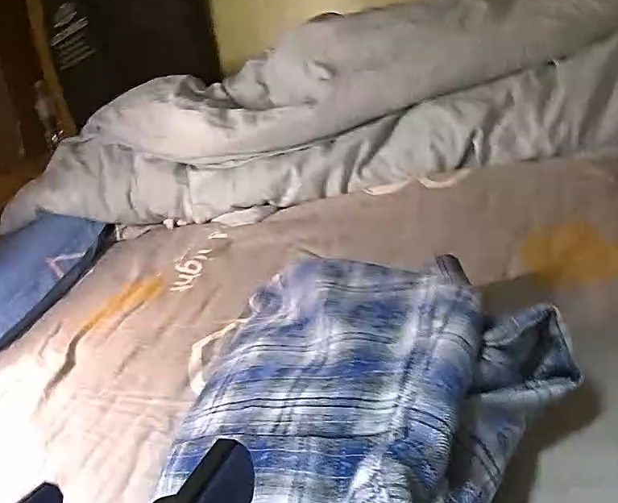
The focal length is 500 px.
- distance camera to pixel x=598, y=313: 31 centimetres
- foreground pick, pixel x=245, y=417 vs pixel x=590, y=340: pixel x=245, y=417
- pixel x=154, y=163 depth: 91 centimetres
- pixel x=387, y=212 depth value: 62 centimetres
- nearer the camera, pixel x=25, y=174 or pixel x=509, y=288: pixel x=509, y=288
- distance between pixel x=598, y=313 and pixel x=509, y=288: 8 centimetres
